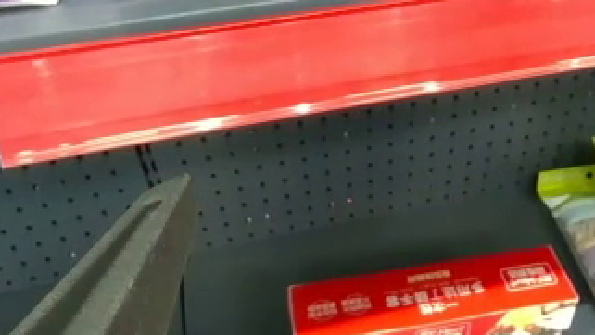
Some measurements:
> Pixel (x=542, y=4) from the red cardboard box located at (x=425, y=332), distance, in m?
Close to 0.298 metres.
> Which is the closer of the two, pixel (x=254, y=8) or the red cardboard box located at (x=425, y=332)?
Closer: pixel (x=254, y=8)
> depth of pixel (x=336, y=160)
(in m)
Looks like 0.709 metres.
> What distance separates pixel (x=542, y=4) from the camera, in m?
It's 0.254 metres away.
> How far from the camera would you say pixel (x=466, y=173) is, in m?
Maybe 0.741 metres.
